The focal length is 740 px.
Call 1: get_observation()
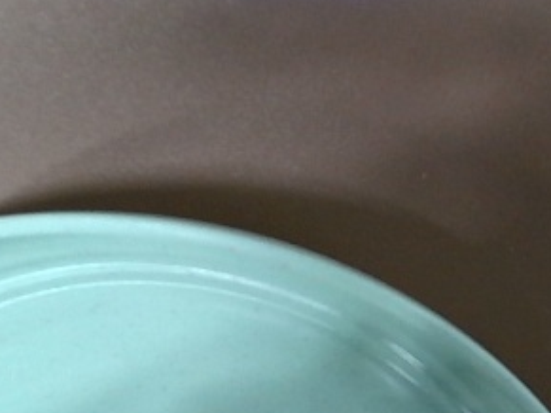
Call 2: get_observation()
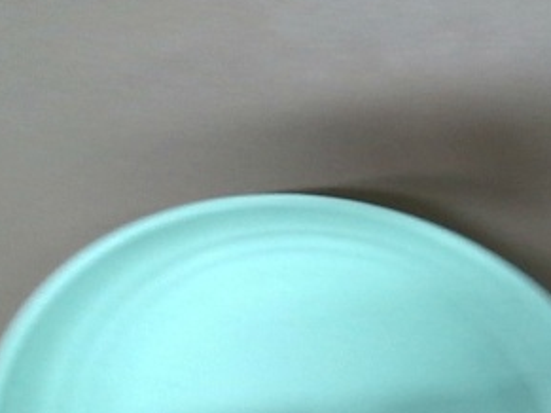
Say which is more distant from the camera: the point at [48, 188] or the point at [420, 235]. the point at [48, 188]
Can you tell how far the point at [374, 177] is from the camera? 0.207 m
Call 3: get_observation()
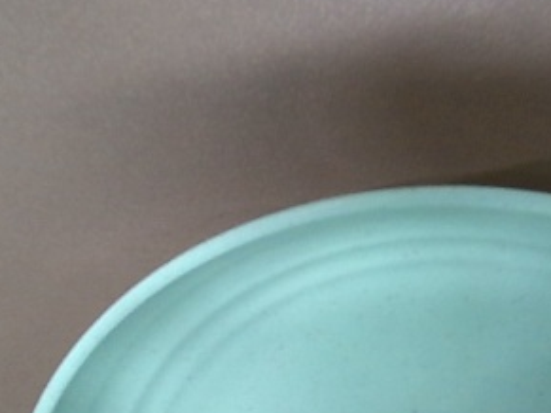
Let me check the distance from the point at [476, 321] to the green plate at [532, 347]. 0.013 m
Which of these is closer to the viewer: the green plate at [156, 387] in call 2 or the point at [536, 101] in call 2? the point at [536, 101] in call 2
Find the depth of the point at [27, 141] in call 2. 0.230 m
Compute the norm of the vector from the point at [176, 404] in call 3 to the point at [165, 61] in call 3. 0.073 m
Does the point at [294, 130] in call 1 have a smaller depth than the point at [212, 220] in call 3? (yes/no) yes
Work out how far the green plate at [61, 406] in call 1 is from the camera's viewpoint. 0.158 m
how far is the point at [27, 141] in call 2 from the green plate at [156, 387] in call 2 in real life 0.082 m
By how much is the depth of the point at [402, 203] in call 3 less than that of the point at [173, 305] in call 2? 0.102 m
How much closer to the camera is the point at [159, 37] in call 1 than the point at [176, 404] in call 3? 0.026 m
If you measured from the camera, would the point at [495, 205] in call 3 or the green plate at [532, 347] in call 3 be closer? the point at [495, 205] in call 3
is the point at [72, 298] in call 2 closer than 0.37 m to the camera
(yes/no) yes
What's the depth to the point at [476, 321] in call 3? 0.144 m
